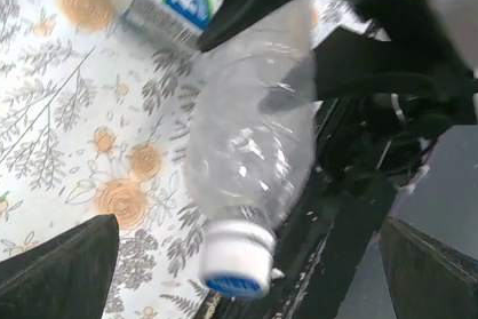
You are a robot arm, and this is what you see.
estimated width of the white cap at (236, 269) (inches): 1.2
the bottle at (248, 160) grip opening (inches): 2.4
